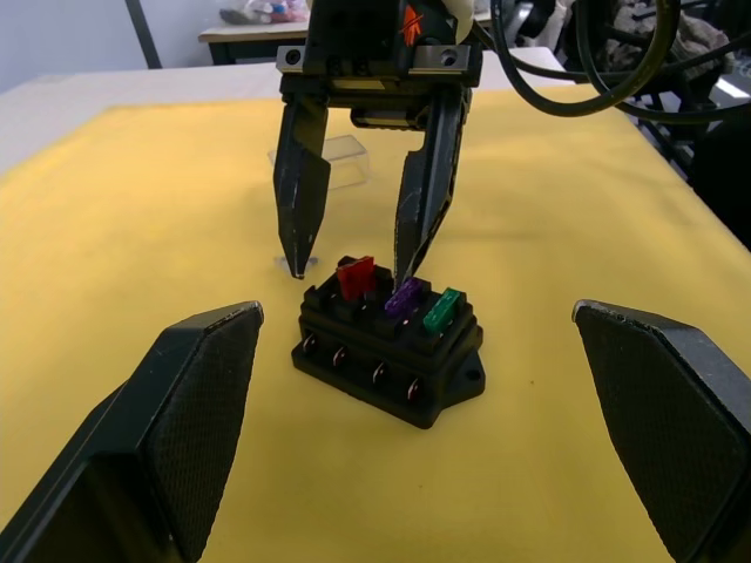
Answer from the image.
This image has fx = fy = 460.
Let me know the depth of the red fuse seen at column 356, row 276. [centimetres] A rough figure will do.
18 centimeters

